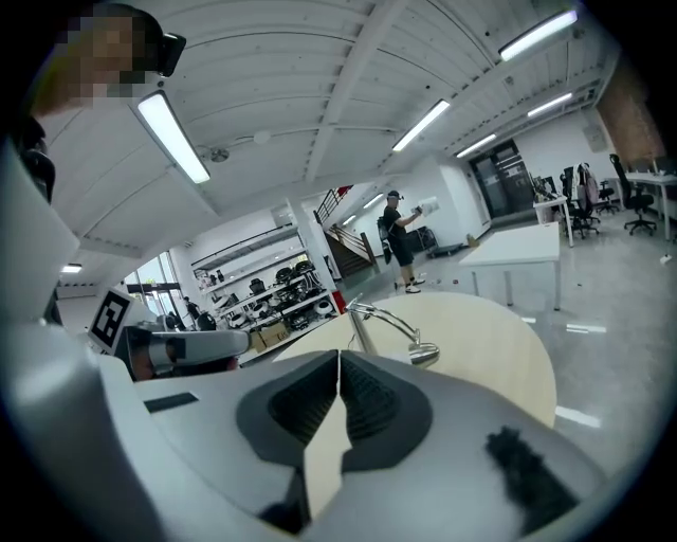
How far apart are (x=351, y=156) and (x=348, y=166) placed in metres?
0.40

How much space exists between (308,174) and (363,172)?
5.263ft

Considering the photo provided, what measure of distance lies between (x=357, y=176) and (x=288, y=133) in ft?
7.40

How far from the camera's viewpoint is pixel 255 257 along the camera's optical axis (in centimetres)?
726.2

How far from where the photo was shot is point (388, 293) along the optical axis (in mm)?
3156

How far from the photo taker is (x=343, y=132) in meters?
2.06

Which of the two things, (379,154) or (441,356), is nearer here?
(441,356)

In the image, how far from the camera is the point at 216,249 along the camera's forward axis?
21.686 ft

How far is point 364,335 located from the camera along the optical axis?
31.7 centimetres

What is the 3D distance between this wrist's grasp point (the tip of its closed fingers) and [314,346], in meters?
0.68

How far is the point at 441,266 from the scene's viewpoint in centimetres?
332.9

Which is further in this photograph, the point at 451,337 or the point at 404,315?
the point at 404,315

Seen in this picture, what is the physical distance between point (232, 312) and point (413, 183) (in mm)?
5691

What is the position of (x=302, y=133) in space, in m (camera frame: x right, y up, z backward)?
(-0.568, 1.978, -1.797)

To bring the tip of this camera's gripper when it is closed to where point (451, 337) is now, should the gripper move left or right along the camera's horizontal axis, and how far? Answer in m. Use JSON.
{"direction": "right", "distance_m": 0.345}

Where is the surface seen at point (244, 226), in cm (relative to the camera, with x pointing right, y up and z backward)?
(-494.5, 238.1, -717.6)

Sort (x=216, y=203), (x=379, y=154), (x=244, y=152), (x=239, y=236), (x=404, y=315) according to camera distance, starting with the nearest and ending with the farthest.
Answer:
(x=404, y=315) → (x=244, y=152) → (x=216, y=203) → (x=379, y=154) → (x=239, y=236)

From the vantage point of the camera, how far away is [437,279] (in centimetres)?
272.3

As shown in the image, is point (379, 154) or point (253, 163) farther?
point (379, 154)

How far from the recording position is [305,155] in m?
2.31

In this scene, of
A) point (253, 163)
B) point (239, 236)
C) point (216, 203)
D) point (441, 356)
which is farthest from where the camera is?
point (239, 236)

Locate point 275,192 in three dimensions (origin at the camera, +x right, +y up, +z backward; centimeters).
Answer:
(-135.1, 164.2, -288.8)

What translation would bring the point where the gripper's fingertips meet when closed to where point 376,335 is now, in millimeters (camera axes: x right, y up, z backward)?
(147, -204, -514)

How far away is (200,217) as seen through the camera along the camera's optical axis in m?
2.36

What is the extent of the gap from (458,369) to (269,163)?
3078 millimetres

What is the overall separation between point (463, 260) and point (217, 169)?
3.05 meters

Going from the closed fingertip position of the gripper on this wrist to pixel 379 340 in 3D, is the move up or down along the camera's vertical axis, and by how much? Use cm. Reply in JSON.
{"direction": "down", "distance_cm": 20.9}
